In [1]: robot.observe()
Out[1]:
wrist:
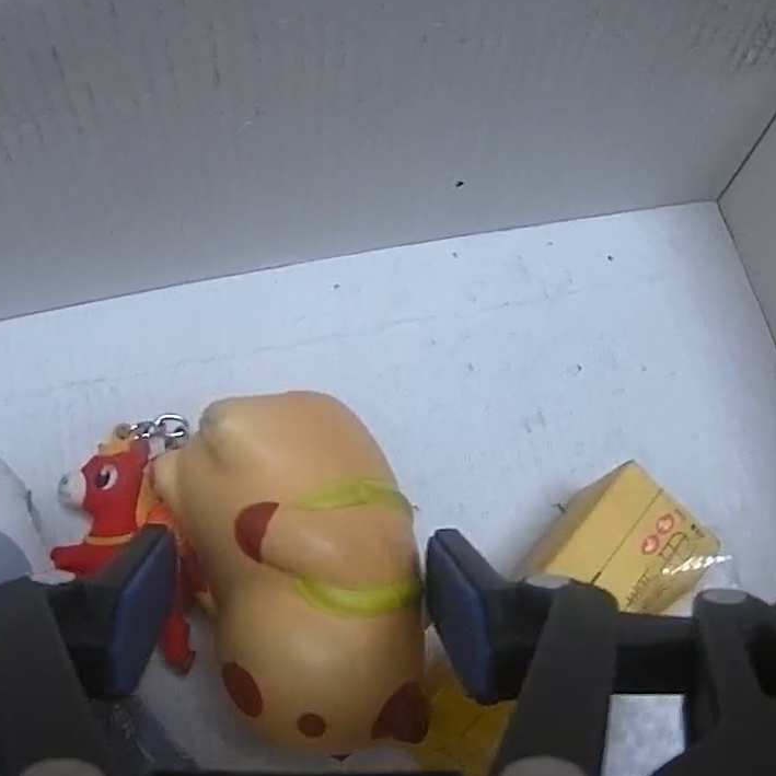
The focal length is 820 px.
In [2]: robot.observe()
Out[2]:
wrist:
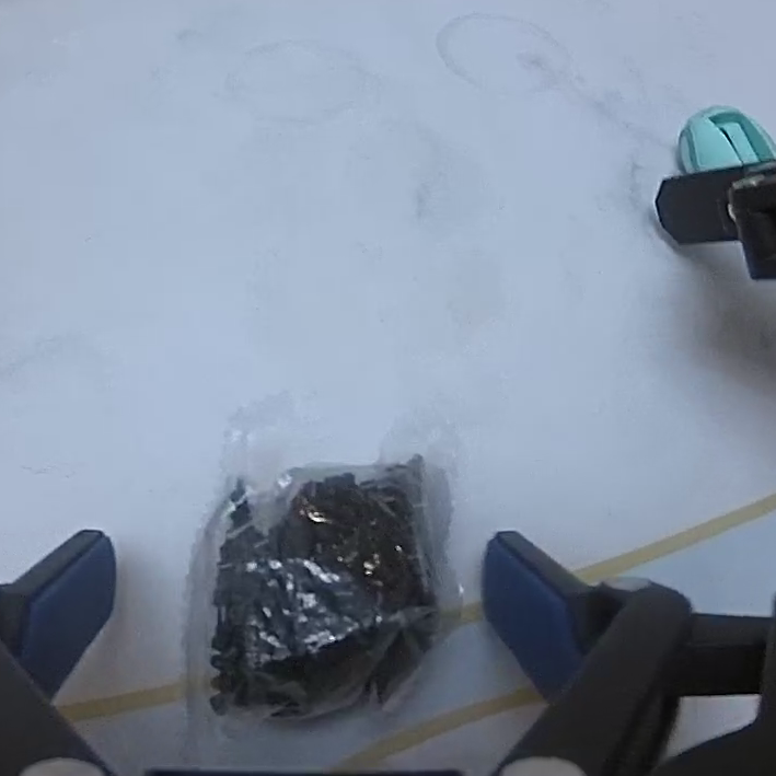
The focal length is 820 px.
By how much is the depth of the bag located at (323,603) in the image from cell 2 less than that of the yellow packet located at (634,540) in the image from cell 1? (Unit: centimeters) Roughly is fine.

3 cm

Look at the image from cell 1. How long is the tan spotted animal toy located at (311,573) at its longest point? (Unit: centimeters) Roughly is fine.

7 cm

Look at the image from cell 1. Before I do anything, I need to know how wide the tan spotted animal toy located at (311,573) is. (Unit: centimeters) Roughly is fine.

4 cm

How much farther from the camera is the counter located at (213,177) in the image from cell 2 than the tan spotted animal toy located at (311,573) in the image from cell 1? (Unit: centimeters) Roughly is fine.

10 cm

